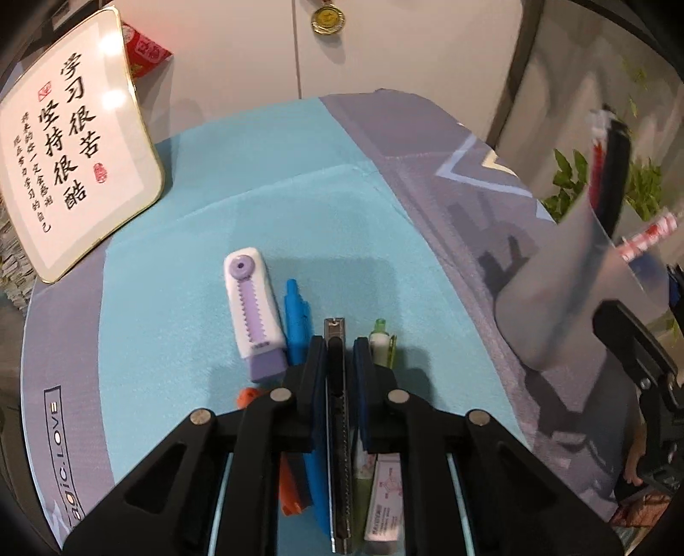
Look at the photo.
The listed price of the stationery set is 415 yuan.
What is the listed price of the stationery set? 415 yuan.
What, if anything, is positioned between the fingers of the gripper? A slim, dark stick-like object with silvery edges.
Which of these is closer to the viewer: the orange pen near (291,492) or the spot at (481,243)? The orange pen near (291,492)
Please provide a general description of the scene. A black two-fingered gripper reaches over a bed-like or table-like surface covered in blue and grey-purple fabric, where several pens and a white-and-lilac item lie. A board bearing Chinese calligraphy stands at the left, and a translucent cup containing pens is at the right. Pale cabinet doors with a gold-coloured medal hanging in front of them are visible in the background, along with some green leaves.
